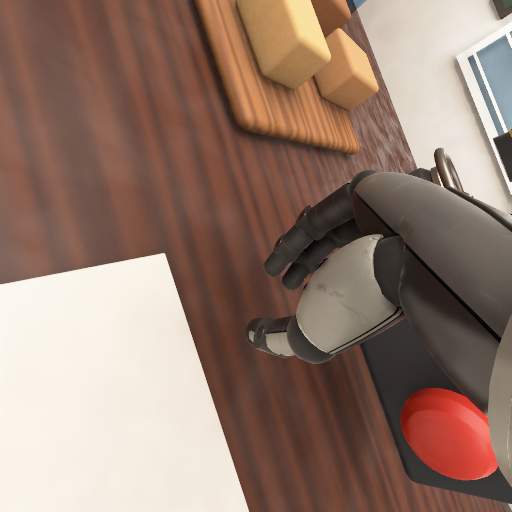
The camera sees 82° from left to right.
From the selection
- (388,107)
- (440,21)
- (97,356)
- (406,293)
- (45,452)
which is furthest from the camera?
(440,21)

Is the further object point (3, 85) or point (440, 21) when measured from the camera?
point (440, 21)

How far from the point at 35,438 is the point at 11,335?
38mm

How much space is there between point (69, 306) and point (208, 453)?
10.0 cm

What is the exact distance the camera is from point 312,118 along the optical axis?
33.0cm

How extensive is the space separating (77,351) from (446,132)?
2.71 m

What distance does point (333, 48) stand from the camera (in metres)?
0.34

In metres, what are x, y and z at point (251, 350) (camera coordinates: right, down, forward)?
(-0.003, 0.063, 0.193)

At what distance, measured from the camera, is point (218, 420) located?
0.521ft

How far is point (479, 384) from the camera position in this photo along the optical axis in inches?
2.00

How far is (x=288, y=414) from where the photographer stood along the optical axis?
201 millimetres

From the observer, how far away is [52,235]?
13.0cm

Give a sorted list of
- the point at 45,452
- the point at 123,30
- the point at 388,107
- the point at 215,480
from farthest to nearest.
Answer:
the point at 388,107
the point at 123,30
the point at 215,480
the point at 45,452

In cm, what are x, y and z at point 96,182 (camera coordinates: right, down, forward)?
(-8.2, -3.8, 15.1)

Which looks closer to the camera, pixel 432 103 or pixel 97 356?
pixel 97 356

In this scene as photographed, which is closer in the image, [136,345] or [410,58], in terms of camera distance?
[136,345]

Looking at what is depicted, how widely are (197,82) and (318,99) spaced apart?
18.7cm

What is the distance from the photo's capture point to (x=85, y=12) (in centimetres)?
17.5

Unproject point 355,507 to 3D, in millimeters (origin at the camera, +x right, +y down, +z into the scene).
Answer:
(76, 192, 223)

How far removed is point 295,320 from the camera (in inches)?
3.94

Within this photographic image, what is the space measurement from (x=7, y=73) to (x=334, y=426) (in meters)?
0.30

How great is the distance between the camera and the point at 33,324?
11.4 centimetres

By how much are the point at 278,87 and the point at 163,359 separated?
0.27m
